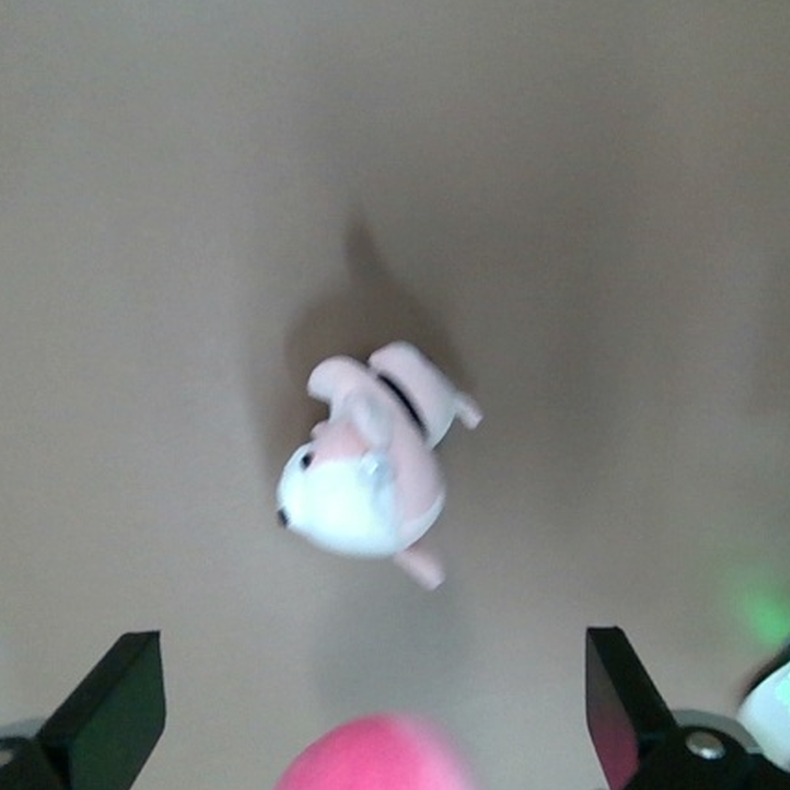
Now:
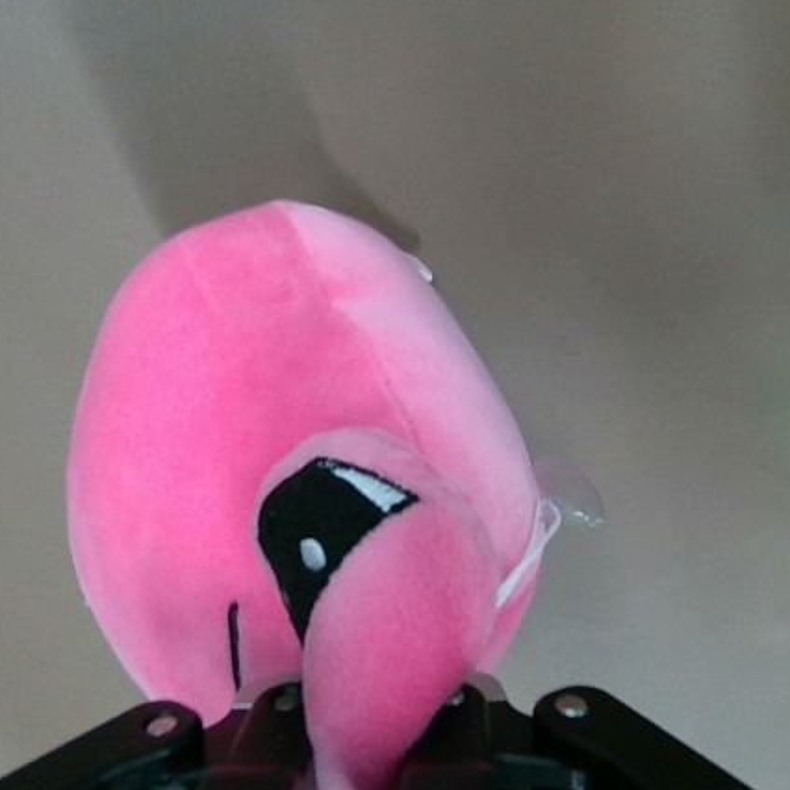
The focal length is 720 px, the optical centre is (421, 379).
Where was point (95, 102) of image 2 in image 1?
[272, 233]
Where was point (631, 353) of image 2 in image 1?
[608, 506]
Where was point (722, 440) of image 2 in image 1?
[655, 586]
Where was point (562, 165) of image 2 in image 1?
[602, 362]
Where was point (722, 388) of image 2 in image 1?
[667, 548]
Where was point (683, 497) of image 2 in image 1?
[611, 621]
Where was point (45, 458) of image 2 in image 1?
[132, 475]
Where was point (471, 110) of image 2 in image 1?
[549, 307]
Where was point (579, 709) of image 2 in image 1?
on the gripper
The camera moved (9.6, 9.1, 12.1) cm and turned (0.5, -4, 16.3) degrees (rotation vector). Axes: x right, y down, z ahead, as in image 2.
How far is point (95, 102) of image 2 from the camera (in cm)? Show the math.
Same point in image 1: (272, 233)
Lens distortion: small
Corrected for the turn = (272, 233) rotated by (-0.5, 4, -16.3) degrees = (290, 281)
Disparity in x = 290 − 95 = 195 px
Pixels from centre = 290 − 421 = -131 px
Depth = (focal length × move right − pixels from centre × move ahead) / disparity = (720 × 9.6 − (-131) × 12.1) / 195 = (6912 − (-1585.1)) / 195 = 8497.1 / 195 = 43.6 cm
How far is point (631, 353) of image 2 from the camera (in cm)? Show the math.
Same point in image 1: (608, 506)
Lens distortion: small
Corrected for the turn = (608, 506) rotated by (-0.5, 4, -16.3) degrees = (692, 449)
Disparity in y = 449 − 353 = 96 px
Pixels from centre = 449 − 379 = 70 px
Depth = (focal length × move down − pixels from centre × move ahead) / disparity = (720 × 9.1 − 70 × 12.1) / 96 = (6552 − 847) / 96 = 5705 / 96 = 59.4 cm
